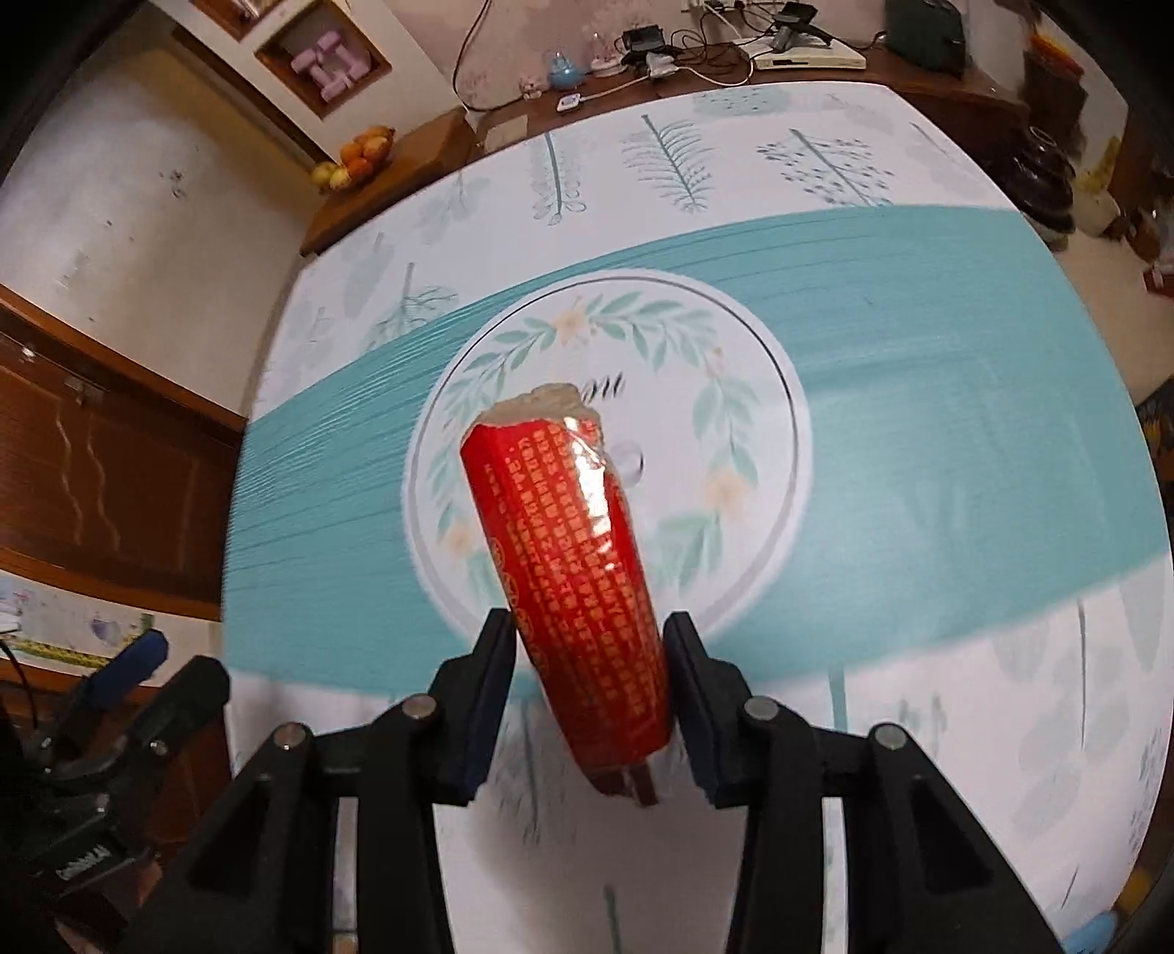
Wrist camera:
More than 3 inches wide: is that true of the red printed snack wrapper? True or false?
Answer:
False.
